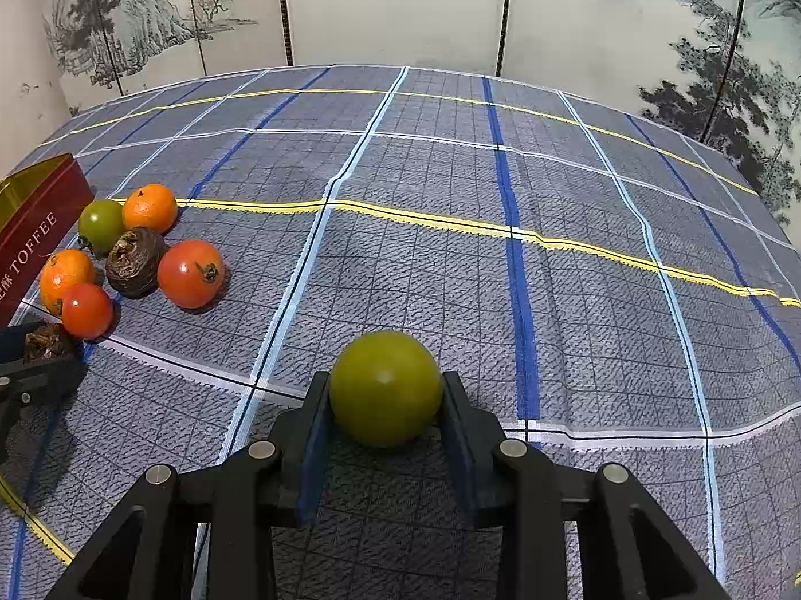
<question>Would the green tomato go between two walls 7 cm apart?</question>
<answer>Yes</answer>
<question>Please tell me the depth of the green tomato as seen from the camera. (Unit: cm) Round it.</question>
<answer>~9 cm</answer>
